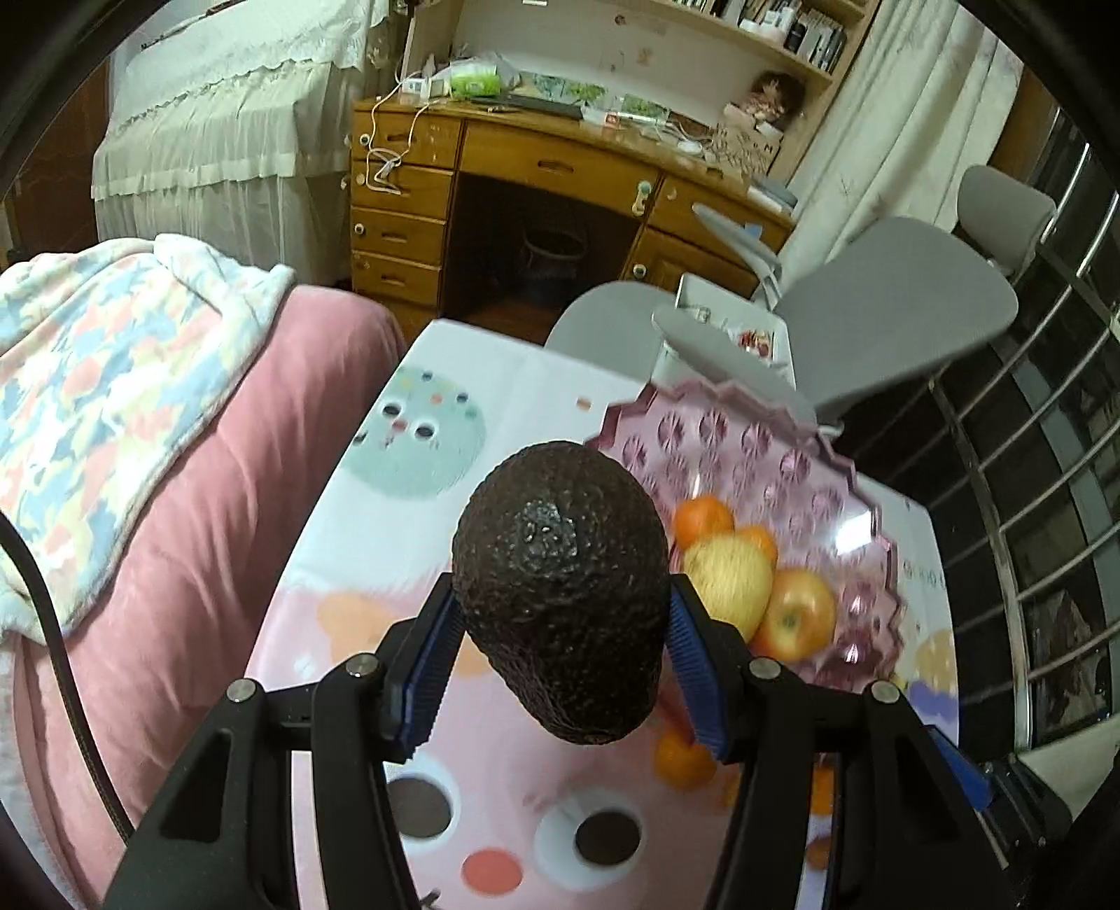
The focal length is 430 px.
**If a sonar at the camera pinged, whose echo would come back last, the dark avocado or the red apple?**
the red apple

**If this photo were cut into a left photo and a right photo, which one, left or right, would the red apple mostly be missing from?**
left

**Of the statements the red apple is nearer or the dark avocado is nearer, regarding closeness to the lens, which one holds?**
the dark avocado is nearer

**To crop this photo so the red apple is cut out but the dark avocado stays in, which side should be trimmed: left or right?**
right

